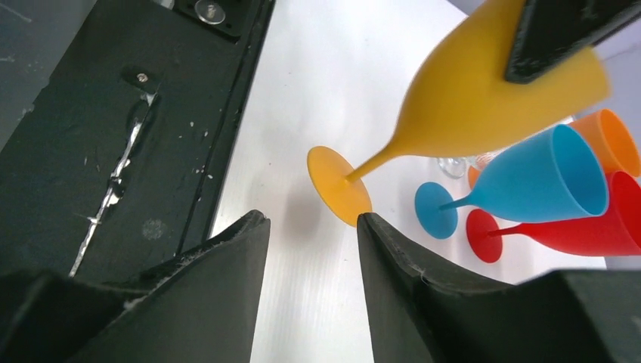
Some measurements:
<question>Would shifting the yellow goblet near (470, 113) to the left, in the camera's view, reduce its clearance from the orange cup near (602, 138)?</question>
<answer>no</answer>
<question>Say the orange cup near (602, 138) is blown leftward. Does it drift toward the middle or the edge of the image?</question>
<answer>the middle</answer>
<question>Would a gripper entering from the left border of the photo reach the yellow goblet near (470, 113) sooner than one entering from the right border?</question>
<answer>no</answer>
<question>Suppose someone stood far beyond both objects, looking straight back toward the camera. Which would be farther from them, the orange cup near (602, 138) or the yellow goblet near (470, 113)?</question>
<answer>the yellow goblet</answer>
